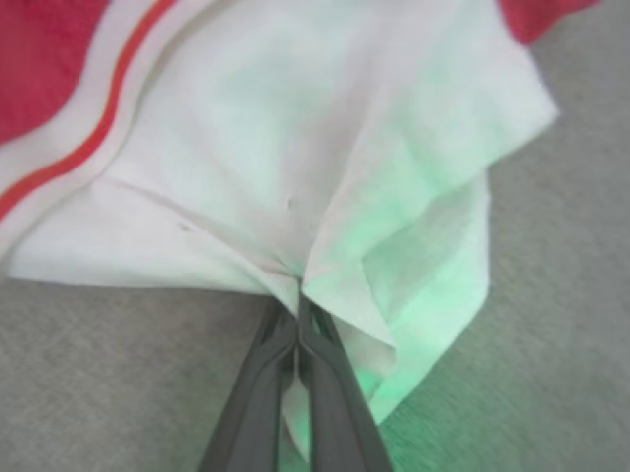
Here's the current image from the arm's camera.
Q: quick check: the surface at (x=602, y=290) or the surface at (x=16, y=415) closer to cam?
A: the surface at (x=16, y=415)
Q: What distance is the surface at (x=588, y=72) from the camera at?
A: approx. 14.0 cm
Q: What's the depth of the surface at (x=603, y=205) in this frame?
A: approx. 13.0 cm
